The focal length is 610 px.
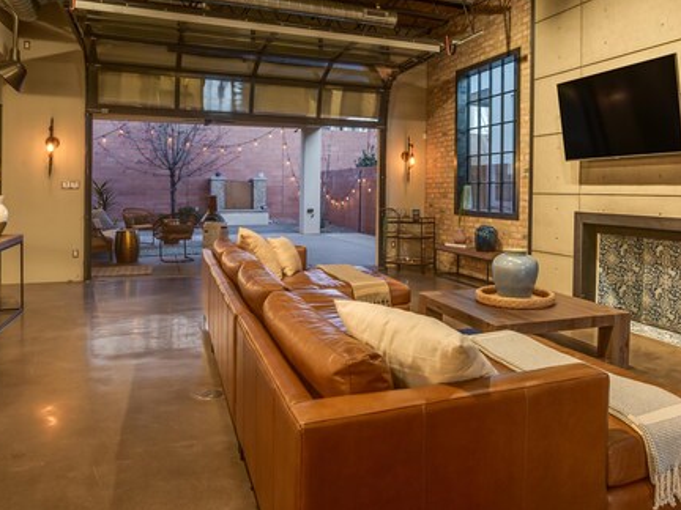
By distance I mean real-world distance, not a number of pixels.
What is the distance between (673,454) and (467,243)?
21.0 feet

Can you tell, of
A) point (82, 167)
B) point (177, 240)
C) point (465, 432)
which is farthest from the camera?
point (177, 240)

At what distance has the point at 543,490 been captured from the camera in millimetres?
1776

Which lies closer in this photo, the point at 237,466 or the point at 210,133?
the point at 237,466

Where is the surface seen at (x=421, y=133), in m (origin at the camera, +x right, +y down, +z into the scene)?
(1.30, -1.95, 9.65)

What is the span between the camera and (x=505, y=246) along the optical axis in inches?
292

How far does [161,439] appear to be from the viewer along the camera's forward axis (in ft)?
10.2

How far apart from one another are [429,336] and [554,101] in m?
5.17

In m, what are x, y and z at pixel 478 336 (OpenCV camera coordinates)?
(0.69, 0.40, 2.96)

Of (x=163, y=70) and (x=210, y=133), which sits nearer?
(x=163, y=70)

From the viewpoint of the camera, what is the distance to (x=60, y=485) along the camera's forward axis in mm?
2641

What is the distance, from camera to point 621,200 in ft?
17.3

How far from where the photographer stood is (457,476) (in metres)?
1.66

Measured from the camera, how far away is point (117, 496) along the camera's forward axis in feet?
8.32

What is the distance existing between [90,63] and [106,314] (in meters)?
3.76

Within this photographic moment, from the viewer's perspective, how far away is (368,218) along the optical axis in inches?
657

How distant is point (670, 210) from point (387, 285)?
2.39m

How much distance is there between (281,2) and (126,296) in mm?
3715

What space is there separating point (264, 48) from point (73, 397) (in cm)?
606

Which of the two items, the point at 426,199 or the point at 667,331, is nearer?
the point at 667,331

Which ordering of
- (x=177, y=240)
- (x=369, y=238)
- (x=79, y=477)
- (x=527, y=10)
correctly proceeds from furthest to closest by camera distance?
1. (x=369, y=238)
2. (x=177, y=240)
3. (x=527, y=10)
4. (x=79, y=477)

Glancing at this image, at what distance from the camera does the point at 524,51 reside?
6929 millimetres

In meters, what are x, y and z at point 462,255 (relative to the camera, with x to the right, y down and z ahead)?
(1.69, 0.01, 8.26)
